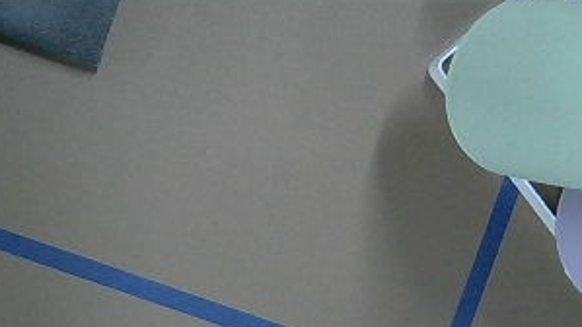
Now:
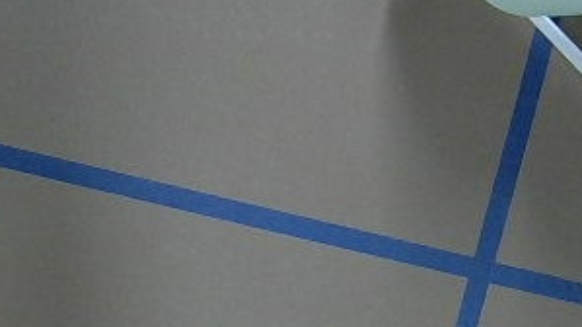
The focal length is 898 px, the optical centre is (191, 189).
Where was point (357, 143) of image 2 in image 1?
[337, 262]
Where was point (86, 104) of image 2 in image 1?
[92, 201]
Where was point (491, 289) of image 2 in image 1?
out of view
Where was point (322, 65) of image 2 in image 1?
[312, 188]
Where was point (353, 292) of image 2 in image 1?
out of view
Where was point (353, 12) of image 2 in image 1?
[345, 144]
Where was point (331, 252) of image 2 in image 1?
out of view
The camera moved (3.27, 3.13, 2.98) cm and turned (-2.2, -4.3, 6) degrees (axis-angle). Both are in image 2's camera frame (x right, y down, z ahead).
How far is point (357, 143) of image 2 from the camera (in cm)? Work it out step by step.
In image 1: (337, 262)
Lens distortion: small
Corrected for the turn = (337, 262) rotated by (2.2, 4.3, -6) degrees = (412, 209)
Shift in y = 209 - 143 = 66 px
Pixels from centre = 209 - 189 = 20 px
Depth = (focal length × move down - pixels from centre × move ahead) / shift = (898 × 3.13 - 20 × 2.98) / 66 = (2810.74 - 59.6) / 66 = 2751.14 / 66 = 41.7 cm
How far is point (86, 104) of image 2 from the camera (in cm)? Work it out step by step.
In image 1: (92, 201)
Lens distortion: small
Corrected for the turn = (92, 201) rotated by (2.2, 4.3, -6) degrees = (160, 173)
Shift in x = 160 - 86 = 74 px
Pixels from centre = 160 - 191 = -31 px
Depth = (focal length × move right - pixels from centre × move ahead) / shift = (898 × 3.27 - (-31) × 2.98) / 74 = (2936.46 - (-92.38)) / 74 = 3028.84 / 74 = 40.9 cm
